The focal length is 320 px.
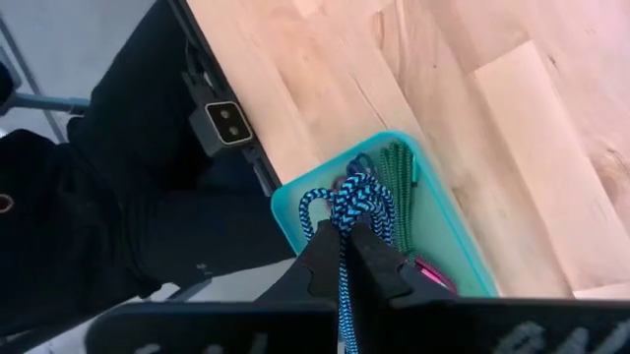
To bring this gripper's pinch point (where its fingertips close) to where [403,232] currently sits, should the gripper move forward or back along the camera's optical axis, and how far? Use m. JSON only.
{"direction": "forward", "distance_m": 0.188}

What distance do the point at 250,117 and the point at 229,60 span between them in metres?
0.064

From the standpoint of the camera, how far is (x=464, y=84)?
0.252 m

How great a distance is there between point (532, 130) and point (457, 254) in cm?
12.0

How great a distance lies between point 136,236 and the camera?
683 mm

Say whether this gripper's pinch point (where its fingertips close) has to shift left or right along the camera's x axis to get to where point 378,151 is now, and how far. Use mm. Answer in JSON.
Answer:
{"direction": "right", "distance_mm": 49}

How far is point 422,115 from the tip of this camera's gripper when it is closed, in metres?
0.195

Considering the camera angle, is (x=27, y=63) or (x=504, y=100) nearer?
(x=504, y=100)

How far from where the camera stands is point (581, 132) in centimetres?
22.7

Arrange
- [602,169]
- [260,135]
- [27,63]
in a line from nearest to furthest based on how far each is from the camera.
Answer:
[602,169] < [260,135] < [27,63]

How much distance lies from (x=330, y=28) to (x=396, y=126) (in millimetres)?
107

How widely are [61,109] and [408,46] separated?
86.9 cm

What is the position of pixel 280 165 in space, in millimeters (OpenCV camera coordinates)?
(-36, -14, 344)

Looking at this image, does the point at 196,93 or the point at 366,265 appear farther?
the point at 196,93

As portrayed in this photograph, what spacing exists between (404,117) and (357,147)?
0.155 ft

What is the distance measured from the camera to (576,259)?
0.246m

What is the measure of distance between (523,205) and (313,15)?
24.2cm

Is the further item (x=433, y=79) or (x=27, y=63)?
(x=27, y=63)

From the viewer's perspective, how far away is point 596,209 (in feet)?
0.768

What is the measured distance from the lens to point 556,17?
8.58 inches

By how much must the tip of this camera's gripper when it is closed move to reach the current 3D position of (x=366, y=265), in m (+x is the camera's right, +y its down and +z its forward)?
(0.002, 0.002, -0.035)

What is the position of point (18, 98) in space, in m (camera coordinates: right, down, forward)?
(-0.642, -0.174, 0.687)

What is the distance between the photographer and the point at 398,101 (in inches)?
10.88

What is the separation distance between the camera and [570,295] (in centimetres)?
25.4

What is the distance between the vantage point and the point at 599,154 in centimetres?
22.5

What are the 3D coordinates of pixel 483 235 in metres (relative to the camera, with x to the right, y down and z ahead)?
(0.146, 0.049, 0.272)

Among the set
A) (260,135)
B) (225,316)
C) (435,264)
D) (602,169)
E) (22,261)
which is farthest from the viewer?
(22,261)
